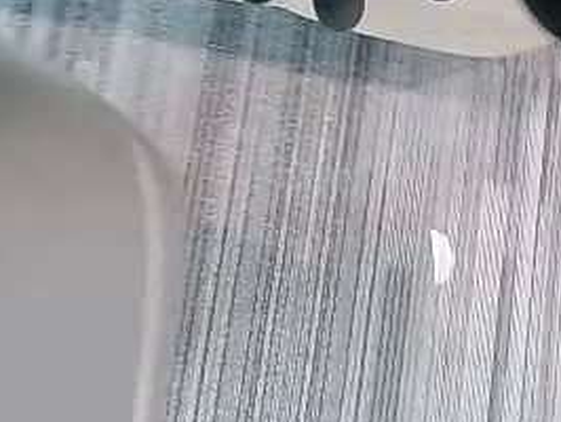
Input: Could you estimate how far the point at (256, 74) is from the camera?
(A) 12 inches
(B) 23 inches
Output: B
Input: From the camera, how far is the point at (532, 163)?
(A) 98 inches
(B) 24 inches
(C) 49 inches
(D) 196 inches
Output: B
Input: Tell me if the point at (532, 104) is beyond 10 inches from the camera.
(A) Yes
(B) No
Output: A
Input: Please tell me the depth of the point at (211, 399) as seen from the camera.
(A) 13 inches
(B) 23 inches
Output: B
